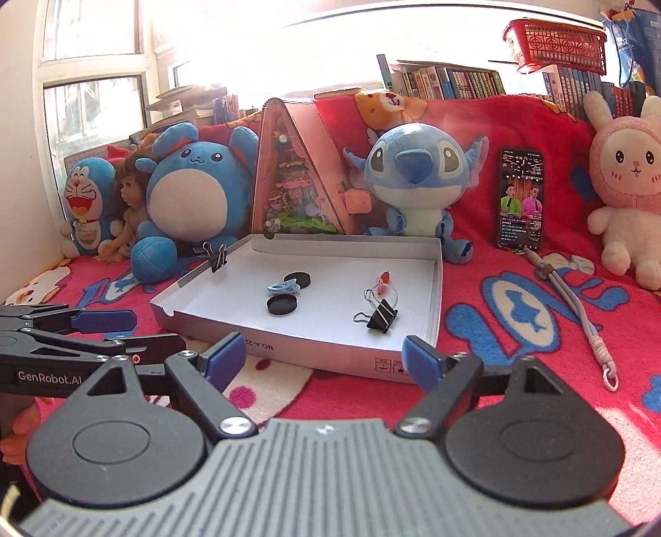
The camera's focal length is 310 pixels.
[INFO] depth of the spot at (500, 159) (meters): 0.408
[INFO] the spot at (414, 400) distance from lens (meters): 0.207
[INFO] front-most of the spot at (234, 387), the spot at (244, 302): spot at (234, 387)
